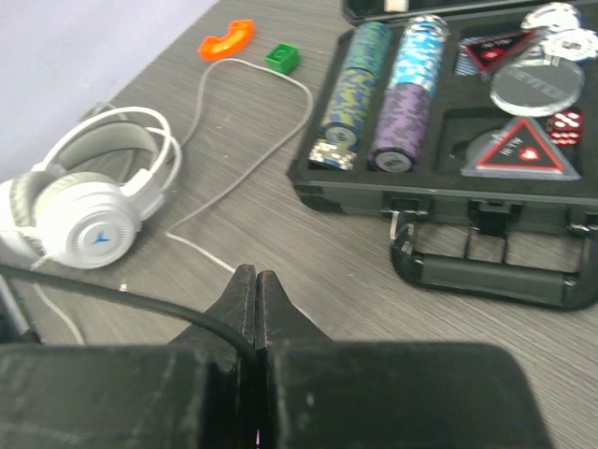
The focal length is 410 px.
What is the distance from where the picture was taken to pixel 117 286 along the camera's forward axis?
1.367 ft

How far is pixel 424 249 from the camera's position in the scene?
339mm

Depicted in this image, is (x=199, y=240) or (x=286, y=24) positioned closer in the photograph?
(x=199, y=240)

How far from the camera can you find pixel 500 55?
346 mm

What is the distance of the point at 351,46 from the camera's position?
41.0 cm

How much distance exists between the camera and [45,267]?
0.467 m

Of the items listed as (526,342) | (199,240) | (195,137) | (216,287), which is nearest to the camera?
(526,342)

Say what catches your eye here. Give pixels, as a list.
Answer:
- black cord (60, 282)

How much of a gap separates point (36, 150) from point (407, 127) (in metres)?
0.630

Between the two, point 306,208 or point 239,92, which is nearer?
point 306,208

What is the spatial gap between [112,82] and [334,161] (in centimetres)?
55.3

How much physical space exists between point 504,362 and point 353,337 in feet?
0.967

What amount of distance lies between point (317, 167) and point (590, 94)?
20.5 centimetres

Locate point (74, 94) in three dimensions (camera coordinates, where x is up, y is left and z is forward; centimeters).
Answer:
(22.4, 38.5, 66.1)

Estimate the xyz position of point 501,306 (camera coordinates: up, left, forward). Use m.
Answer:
(-0.059, -0.144, 0.301)

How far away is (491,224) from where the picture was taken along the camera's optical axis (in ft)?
0.967

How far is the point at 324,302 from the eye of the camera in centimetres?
34.1

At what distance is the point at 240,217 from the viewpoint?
1.369 feet
